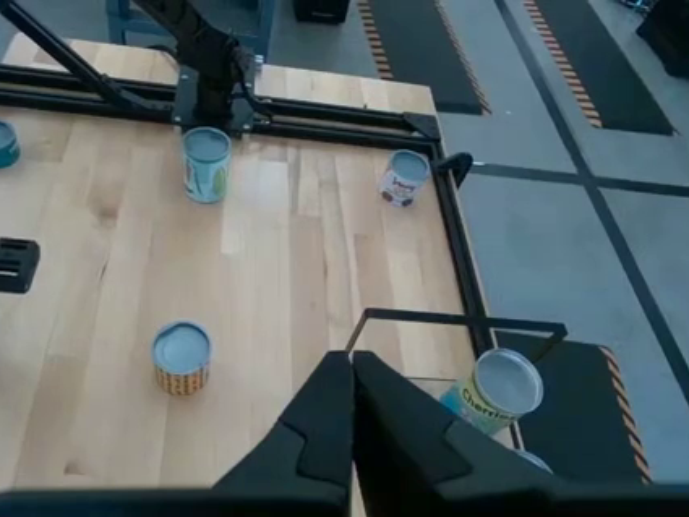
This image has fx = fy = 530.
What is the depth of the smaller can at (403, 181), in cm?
80.0
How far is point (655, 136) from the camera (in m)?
2.610
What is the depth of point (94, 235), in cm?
69.5
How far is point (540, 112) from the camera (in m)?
2.567
